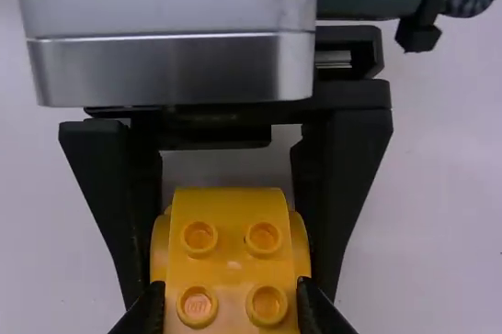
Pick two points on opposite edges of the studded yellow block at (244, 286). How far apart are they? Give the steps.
True size ≈ 3.2 cm
Endpoints: (166, 286), (295, 286)
Size in pixels = 295 − 166 = 129 px
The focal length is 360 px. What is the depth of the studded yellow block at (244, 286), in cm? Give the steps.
Depth = focal length × true size / size in pixels = 360 × 3.2 / 129 = 8.9 cm
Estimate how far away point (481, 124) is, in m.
0.193
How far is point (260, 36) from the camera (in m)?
0.068
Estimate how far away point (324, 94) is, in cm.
10.4
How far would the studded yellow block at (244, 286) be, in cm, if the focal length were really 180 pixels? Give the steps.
Depth = focal length × true size / size in pixels = 180 × 3.2 / 129 = 4.5 cm
